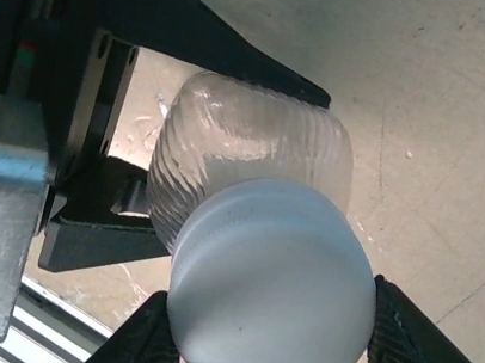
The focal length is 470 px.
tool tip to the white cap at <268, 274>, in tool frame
left 1mm, up 14mm and back 5mm
